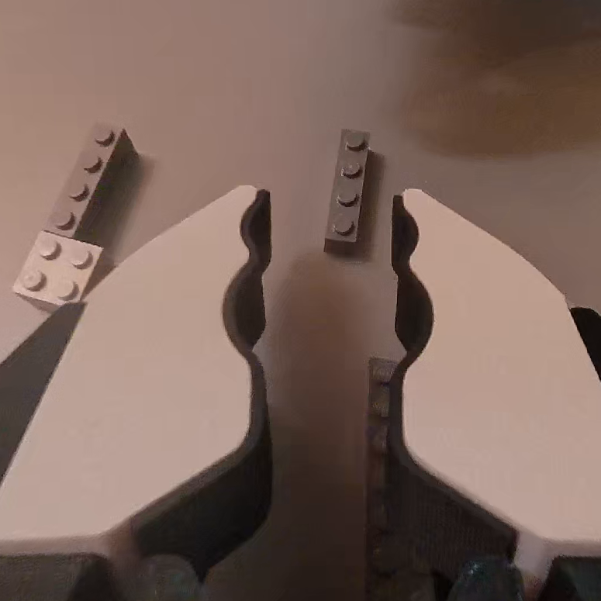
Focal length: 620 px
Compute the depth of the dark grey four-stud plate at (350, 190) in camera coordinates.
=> Roughly 0.156m
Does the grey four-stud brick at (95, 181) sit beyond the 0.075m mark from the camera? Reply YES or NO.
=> YES
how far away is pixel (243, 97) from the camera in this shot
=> Roughly 0.177m
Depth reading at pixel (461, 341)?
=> Roughly 0.087m
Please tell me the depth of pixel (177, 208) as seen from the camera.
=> Roughly 0.168m
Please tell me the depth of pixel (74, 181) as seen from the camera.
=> Roughly 0.155m
